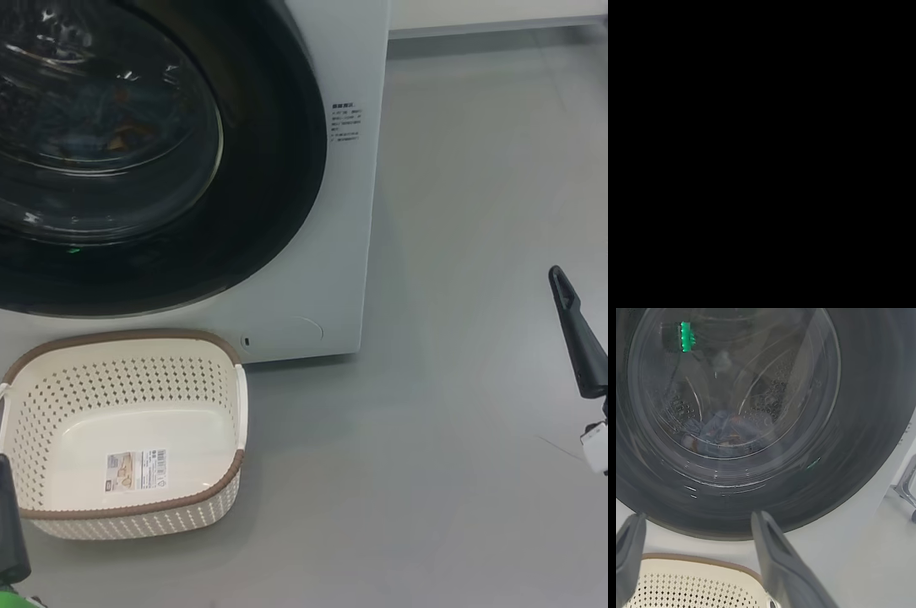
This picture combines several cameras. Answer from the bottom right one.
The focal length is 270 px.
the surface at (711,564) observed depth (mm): 487
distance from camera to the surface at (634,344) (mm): 325
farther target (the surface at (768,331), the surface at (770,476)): surface at (770,476)
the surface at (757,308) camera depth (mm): 348
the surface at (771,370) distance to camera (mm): 397
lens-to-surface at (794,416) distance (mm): 423
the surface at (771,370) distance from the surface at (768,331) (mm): 52
